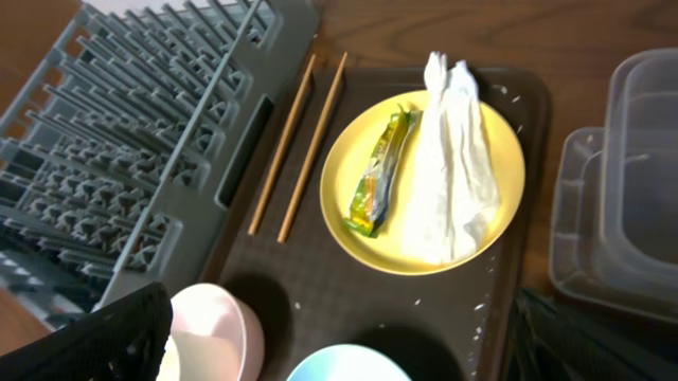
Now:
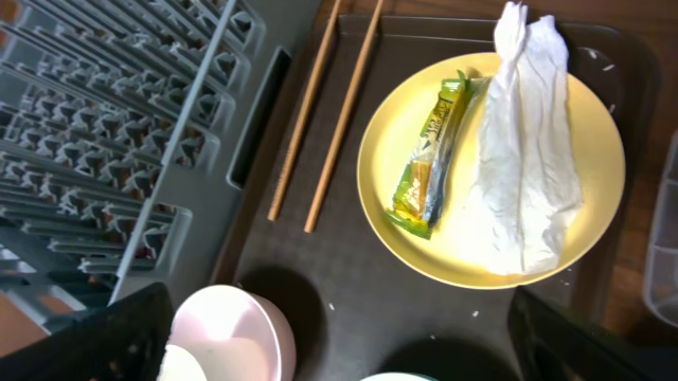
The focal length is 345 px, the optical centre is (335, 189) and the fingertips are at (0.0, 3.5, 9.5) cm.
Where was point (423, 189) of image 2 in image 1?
[373, 198]
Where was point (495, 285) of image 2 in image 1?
[429, 270]
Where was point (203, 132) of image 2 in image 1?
[197, 159]
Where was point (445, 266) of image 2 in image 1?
[390, 260]
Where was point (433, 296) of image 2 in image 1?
[381, 289]
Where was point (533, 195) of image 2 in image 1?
[460, 197]
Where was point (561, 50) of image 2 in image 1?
[473, 85]
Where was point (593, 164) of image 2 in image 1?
[504, 171]
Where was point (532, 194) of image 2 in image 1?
[459, 196]
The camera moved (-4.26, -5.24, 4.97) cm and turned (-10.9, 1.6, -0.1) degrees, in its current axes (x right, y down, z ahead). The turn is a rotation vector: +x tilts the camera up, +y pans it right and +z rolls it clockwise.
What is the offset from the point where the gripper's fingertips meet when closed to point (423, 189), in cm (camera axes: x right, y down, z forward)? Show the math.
Same point in image 1: (373, 198)
Lens distortion: small
With the camera's turn undone = (373, 198) rotated by (10.9, -1.6, 0.1) degrees = (364, 132)
Parallax in x = 364 − 423 = -59 px
Pixels from centre = 364 − 335 = 29 px
Depth = (focal length × move right − pixels from centre × move ahead) / parallax = (345 × (-4.26) − 29 × 4.97) / (-59) = (-1469.7 − 144.13) / (-59) = -1613.83 / (-59) = 27.4 cm
Right of the camera = (x − centre x) × depth / focal length = (423 − 335) × 27.4 / 345 = 7.0 cm
Down from the camera = (y − centre y) × depth / focal length = (189 − 189) × 27.4 / 345 = 0.0 cm
From the fingertips = (right, down, depth) − fingertips = (7.0, 0.0, 27.4) − (0.0, 3.5, 9.5) = (7.0, -3.5, 17.9) cm
Between the fingers? no
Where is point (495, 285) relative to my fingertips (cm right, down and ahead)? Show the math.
Same point in image 1: (429, 270)
Lens distortion: small
With the camera's turn undone = (429, 270) rotated by (10.9, -1.6, 0.1) degrees = (416, 203)
Parallax in y = 203 − 285 = -82 px
Pixels from centre = 203 − 189 = 14 px
Depth = (focal length × move down − pixels from centre × move ahead) / parallax = (345 × (-5.24) − 14 × 4.97) / (-82) = (-1807.8 − 69.58) / (-82) = -1877.38 / (-82) = 22.9 cm
Right of the camera = (x − centre x) × depth / focal length = (495 − 335) × 22.9 / 345 = 10.6 cm
Down from the camera = (y − centre y) × depth / focal length = (285 − 189) × 22.9 / 345 = 6.4 cm
From the fingertips = (right, down, depth) − fingertips = (10.6, 6.4, 22.9) − (0.0, 3.5, 9.5) = (10.6, 2.9, 13.4) cm
Between the fingers? no
